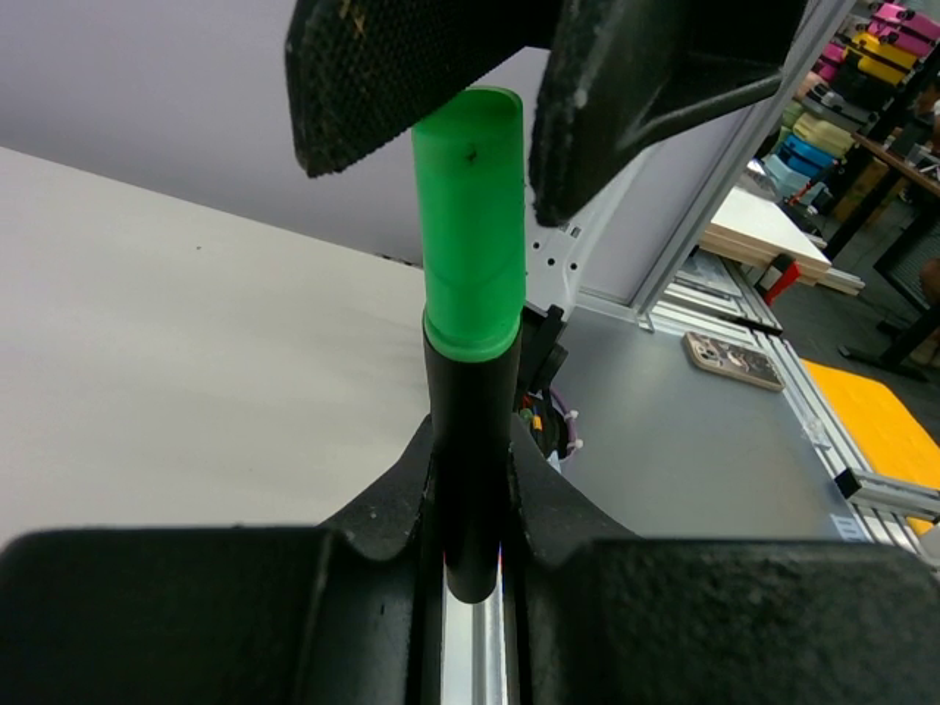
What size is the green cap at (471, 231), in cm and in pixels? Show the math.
Actual size ≈ 3.8 cm
Edges: (466, 90), (476, 362)
Size in pixels = √((476 - 466)² + (362 - 90)²) = 272 px
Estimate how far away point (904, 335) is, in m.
3.29
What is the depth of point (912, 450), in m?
1.67
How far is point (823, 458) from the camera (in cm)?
73.1
